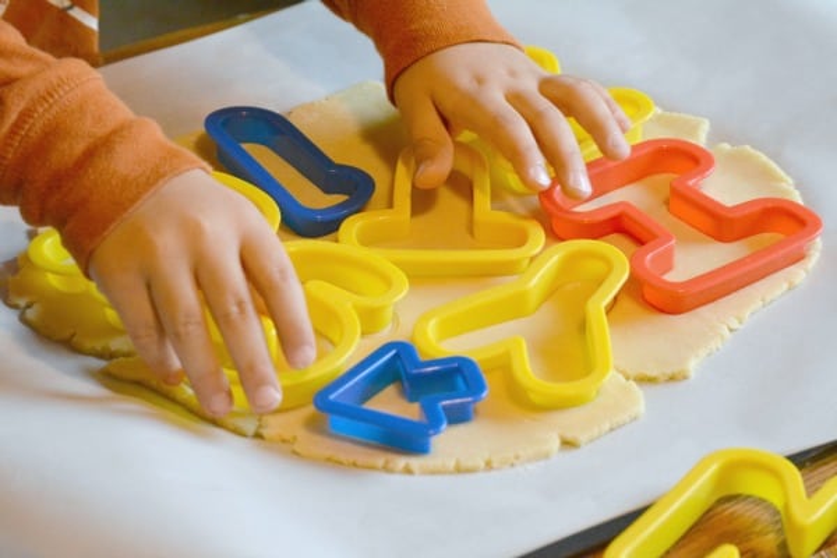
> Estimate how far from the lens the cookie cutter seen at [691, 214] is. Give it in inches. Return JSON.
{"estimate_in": 28.2}
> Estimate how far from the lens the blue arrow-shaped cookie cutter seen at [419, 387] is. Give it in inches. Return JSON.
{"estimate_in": 25.1}
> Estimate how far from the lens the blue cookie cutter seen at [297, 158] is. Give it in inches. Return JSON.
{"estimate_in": 29.7}
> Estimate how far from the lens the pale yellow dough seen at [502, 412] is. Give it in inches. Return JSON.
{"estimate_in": 24.9}
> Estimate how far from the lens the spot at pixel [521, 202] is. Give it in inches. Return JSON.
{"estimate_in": 28.7}
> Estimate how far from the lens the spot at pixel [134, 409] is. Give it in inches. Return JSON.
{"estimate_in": 24.6}
